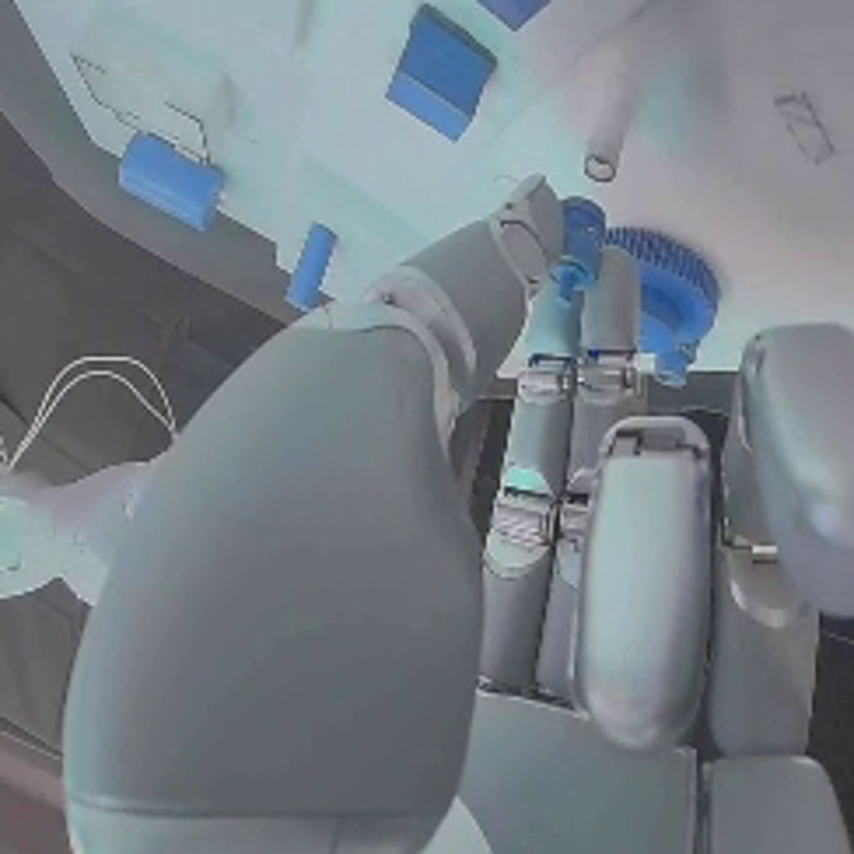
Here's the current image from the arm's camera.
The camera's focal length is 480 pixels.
Operator: If I'm looking through this camera, how far away is the small blue block at [439, 78] in cm? Digits only.
Robot: 10.4
Operator: open gripper how much for the small blue block at [439, 78] in cm? Digits only.
Robot: 2.0
